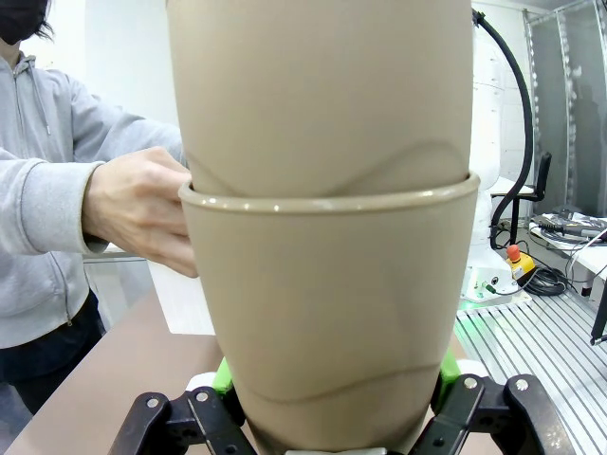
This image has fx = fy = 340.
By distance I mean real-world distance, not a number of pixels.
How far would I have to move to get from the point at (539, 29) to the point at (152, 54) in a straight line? 419.6 centimetres
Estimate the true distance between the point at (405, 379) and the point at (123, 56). 263.4 centimetres
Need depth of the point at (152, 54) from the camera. 234.6 centimetres
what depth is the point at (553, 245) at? 88.4 centimetres
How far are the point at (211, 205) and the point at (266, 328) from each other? 2.8 centimetres
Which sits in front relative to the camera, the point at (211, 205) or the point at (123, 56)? the point at (211, 205)
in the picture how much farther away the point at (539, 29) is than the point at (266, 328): 281.3 centimetres
